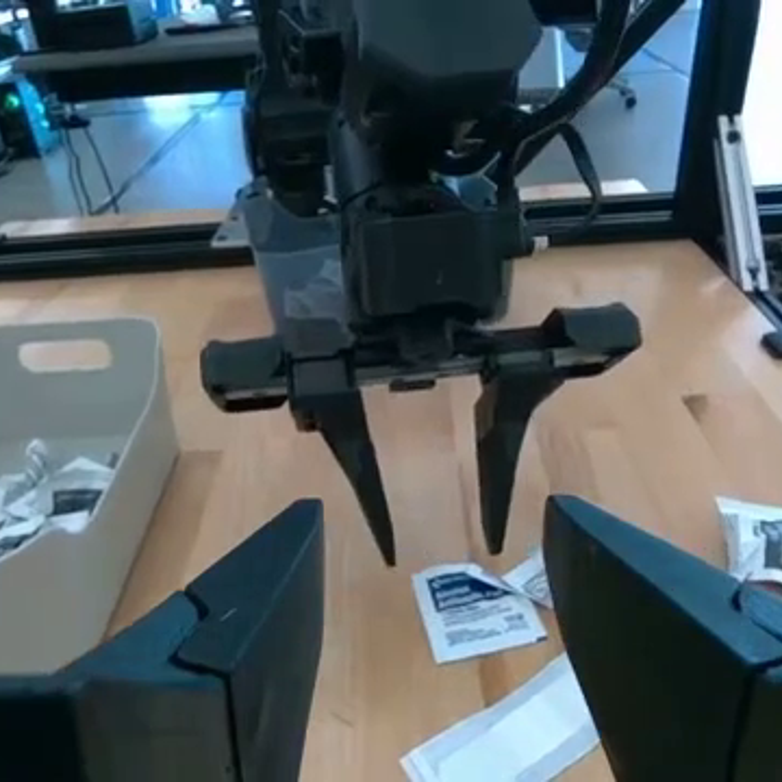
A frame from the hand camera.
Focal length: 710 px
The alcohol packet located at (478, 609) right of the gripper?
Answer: Yes
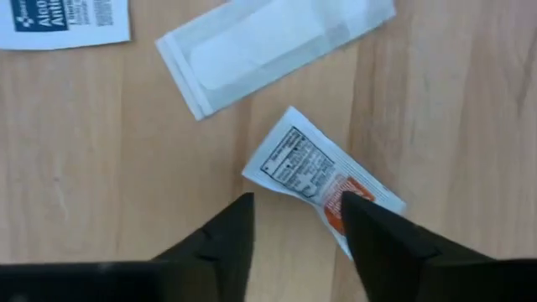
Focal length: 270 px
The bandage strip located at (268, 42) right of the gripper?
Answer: No
